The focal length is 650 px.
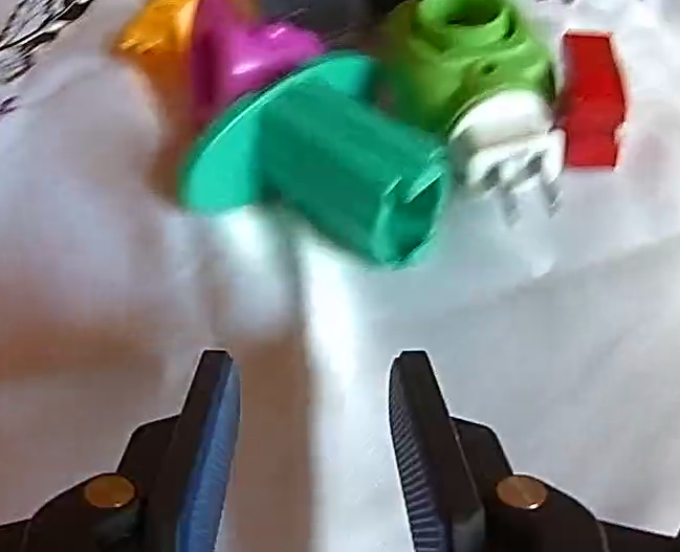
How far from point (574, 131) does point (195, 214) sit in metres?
0.116

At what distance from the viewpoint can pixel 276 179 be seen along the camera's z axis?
0.605ft

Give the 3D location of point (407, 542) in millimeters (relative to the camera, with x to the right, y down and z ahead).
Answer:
(15, 58, 131)

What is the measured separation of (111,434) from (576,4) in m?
0.230

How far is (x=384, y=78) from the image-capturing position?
0.193 metres

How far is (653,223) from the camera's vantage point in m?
0.170

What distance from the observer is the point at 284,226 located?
186 mm

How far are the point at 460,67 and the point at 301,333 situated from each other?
0.285 ft

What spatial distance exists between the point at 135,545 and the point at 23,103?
9.46 inches

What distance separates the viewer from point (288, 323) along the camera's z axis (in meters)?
0.167

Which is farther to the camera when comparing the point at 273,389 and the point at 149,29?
the point at 149,29

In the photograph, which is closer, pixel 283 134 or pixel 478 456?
pixel 478 456

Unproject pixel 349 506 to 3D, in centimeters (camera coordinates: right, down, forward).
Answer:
(0.2, 5.1, 13.7)

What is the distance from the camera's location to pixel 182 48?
0.231m

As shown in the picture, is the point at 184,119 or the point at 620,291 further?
the point at 184,119

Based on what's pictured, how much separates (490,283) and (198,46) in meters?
0.129

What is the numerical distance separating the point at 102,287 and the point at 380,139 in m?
0.094

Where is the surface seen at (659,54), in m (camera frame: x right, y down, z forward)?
(0.120, -0.079, 0.209)

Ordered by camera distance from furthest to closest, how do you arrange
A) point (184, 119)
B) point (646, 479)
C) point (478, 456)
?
point (184, 119) > point (646, 479) > point (478, 456)

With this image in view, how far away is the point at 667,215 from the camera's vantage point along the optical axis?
17.0cm

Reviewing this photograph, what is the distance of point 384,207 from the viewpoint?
6.24 inches

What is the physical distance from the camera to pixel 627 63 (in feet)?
0.688

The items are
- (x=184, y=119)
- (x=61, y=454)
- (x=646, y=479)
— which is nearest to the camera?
(x=646, y=479)
